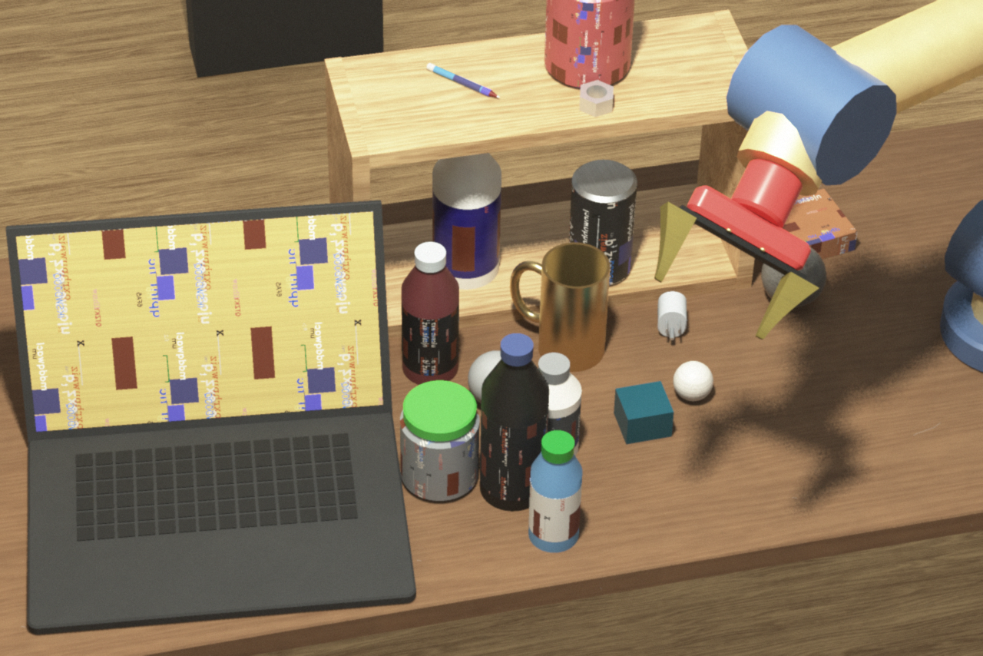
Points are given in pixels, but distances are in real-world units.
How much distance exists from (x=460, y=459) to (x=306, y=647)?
3.485ft

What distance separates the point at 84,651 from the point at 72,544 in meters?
0.12

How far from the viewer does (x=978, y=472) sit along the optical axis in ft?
8.27

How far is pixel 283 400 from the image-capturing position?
8.301ft

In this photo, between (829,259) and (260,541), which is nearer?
(260,541)

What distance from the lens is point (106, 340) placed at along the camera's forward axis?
2.49 metres

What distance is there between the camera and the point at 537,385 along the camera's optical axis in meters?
2.38

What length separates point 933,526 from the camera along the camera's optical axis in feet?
8.14

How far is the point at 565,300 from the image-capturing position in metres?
2.54

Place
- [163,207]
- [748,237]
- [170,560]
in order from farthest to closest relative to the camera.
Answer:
[163,207], [170,560], [748,237]

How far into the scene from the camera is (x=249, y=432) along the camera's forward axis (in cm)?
252.7

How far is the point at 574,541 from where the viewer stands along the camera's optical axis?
8.011ft

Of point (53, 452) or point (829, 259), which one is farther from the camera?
point (829, 259)

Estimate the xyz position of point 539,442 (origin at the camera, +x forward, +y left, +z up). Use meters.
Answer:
(2.422, -0.045, -0.106)

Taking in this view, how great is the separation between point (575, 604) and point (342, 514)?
1.10 metres

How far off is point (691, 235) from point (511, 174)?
1422mm

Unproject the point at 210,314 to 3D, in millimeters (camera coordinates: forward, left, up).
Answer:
(2490, 270, 13)
